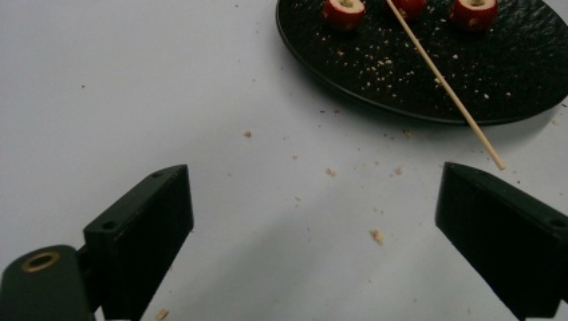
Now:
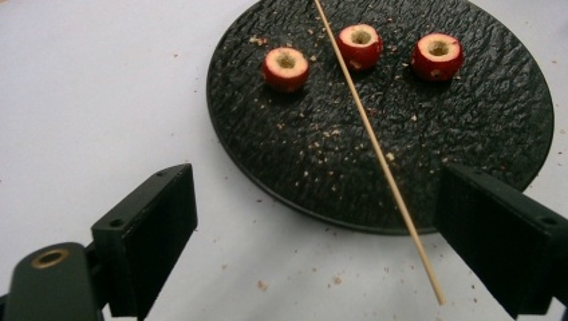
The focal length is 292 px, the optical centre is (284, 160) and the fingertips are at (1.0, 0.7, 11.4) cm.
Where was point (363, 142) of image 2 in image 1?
[413, 70]
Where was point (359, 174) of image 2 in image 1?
[413, 91]
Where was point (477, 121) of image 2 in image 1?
[511, 59]
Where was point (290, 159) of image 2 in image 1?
[352, 74]
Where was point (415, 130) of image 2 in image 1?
[457, 65]
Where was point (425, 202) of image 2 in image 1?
[474, 108]
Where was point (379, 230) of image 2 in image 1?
[439, 121]
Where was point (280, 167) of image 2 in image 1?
[346, 78]
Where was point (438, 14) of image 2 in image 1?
out of view
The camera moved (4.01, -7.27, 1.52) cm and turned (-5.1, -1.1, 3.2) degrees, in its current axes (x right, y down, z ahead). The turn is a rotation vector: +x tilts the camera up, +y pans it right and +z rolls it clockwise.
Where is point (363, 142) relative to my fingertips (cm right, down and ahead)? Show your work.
Match in image 1: (413, 70)
Lens distortion: small
Without the rotation = (413, 70) rotated by (5.1, 1.1, -3.2) degrees = (418, 32)
Parallax in y = 32 - 142 = -110 px
Pixels from centre = 32 - 160 = -128 px
Depth = (focal length × move down - pixels from centre × move ahead) / parallax = (292 × (-7.27) - (-128) × 1.52) / (-110) = (-2122.84 - (-194.56)) / (-110) = -1928.28 / (-110) = 17.5 cm
Right of the camera = (x - centre x) × depth / focal length = (363 - 284) × 17.5 / 292 = 4.7 cm
Down from the camera = (y - centre y) × depth / focal length = (142 - 160) × 17.5 / 292 = -1.1 cm
From the fingertips = (right, down, depth) - fingertips = (4.7, -1.1, 17.5) - (1.0, 0.7, 11.4) = (3.7, -1.8, 6.1) cm
Would closing now pinch that exact spot? no
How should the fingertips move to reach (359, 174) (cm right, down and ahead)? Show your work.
Match in image 1: (413, 91)
Lens distortion: small
Without the rotation = (413, 91) rotated by (5.1, 1.1, -3.2) degrees = (418, 55)
Parallax in y = 55 - 174 = -119 px
Pixels from centre = 55 - 160 = -105 px
Depth = (focal length × move down - pixels from centre × move ahead) / parallax = (292 × (-7.27) - (-105) × 1.52) / (-119) = (-2122.84 - (-159.6)) / (-119) = -1963.24 / (-119) = 16.5 cm
Right of the camera = (x - centre x) × depth / focal length = (359 - 284) × 16.5 / 292 = 4.2 cm
Down from the camera = (y - centre y) × depth / focal length = (174 - 160) × 16.5 / 292 = 0.8 cm
From the fingertips = (right, down, depth) - fingertips = (4.2, 0.8, 16.5) - (1.0, 0.7, 11.4) = (3.2, 0.1, 5.1) cm
Would closing now pinch that exact spot? no
